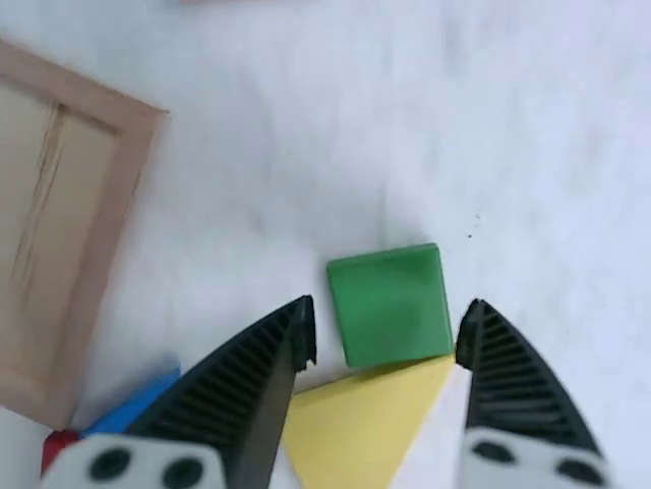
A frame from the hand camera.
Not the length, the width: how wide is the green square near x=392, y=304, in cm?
About 3.7 centimeters.
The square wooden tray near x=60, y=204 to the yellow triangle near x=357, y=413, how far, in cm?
About 12.5 centimeters.
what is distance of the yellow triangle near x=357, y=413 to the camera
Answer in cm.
About 15.9 centimeters.
